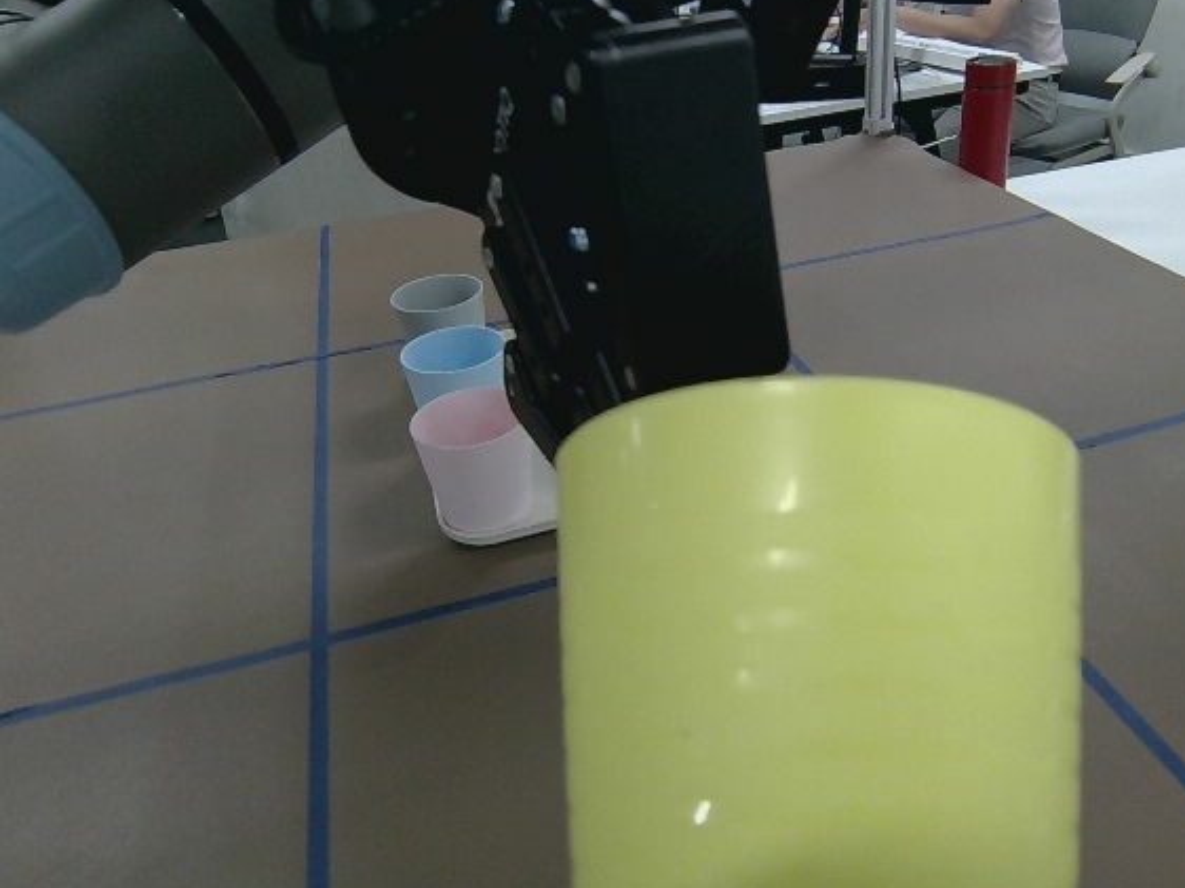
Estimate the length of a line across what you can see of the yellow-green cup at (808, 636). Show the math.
True size ~ 6.7 cm
Edge pixels: (564, 636), (1078, 636)
Size in the image = 1078 - 564 = 514 px
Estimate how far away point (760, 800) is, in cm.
10.9
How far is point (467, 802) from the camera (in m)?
0.480
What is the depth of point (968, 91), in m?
1.276
